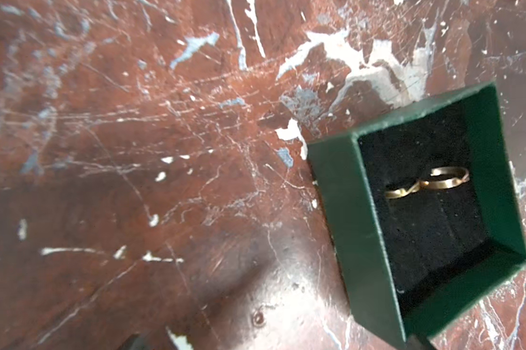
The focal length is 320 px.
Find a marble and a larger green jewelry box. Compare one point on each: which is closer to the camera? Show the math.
Marble: pixel (70, 195), depth ≈ 10.4 cm
Larger green jewelry box: pixel (427, 249), depth ≈ 14.5 cm
Comparison: 10.4 < 14.5
Closer: marble
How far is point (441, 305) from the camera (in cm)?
13.5
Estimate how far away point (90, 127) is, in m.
0.107
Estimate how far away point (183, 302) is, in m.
0.118
